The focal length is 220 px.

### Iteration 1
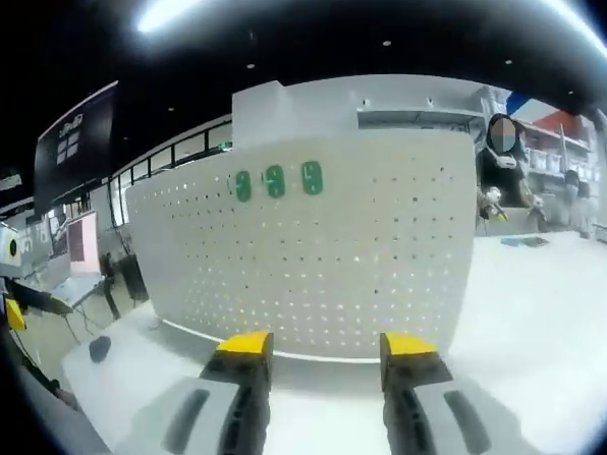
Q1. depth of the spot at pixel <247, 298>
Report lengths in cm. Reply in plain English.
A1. The distance from the camera to the spot at pixel <247, 298> is 34.7 centimetres.

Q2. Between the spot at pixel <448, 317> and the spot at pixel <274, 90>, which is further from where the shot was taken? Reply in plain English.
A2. Between the spot at pixel <274, 90> and the spot at pixel <448, 317>, the more distant from the lens is the spot at pixel <274, 90>.

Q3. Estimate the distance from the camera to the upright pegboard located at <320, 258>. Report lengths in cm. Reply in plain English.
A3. The distance from the camera to the upright pegboard located at <320, 258> is 29.4 centimetres.

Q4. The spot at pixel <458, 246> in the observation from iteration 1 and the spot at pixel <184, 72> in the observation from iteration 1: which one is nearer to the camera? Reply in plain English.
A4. Between the spot at pixel <458, 246> in the observation from iteration 1 and the spot at pixel <184, 72> in the observation from iteration 1, the lens is nearest to the spot at pixel <458, 246> in the observation from iteration 1.


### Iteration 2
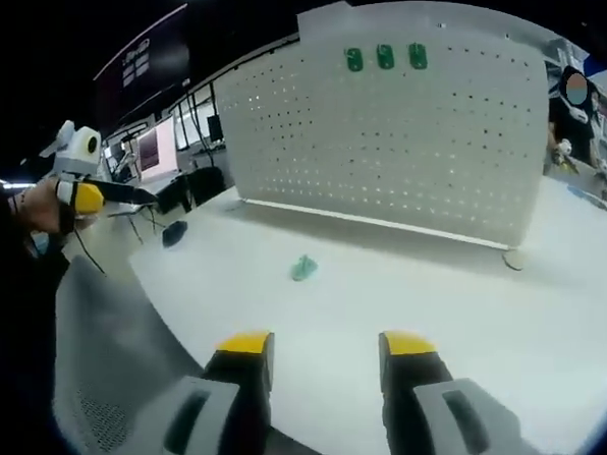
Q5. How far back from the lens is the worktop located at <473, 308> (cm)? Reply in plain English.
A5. From the lens, the worktop located at <473, 308> is about 20.3 centimetres away.

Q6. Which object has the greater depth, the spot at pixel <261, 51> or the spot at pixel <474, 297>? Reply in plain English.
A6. Of the spot at pixel <261, 51> and the spot at pixel <474, 297>, the more remote from the camera is the spot at pixel <261, 51>.

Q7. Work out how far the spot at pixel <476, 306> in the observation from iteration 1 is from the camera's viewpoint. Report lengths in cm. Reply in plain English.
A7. The spot at pixel <476, 306> in the observation from iteration 1 lies at roughly 37.9 centimetres from the camera.

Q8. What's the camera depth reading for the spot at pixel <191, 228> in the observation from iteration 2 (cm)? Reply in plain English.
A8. Looking through the camera, the spot at pixel <191, 228> in the observation from iteration 2 is about 55.1 centimetres away.

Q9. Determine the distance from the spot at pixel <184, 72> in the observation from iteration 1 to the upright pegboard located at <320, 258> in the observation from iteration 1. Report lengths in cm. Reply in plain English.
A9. The real-world distance between the spot at pixel <184, 72> in the observation from iteration 1 and the upright pegboard located at <320, 258> in the observation from iteration 1 is approximately 297.8 centimetres.

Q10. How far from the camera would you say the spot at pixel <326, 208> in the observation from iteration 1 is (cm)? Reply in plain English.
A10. In camera coordinates, the spot at pixel <326, 208> in the observation from iteration 1 has a depth of 27.6 centimetres.

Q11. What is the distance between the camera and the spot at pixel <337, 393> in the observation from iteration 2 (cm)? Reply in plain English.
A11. In camera coordinates, the spot at pixel <337, 393> in the observation from iteration 2 has a depth of 16.6 centimetres.

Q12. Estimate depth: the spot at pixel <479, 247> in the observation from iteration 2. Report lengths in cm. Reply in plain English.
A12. The camera is separated from the spot at pixel <479, 247> in the observation from iteration 2 by 29.5 centimetres.

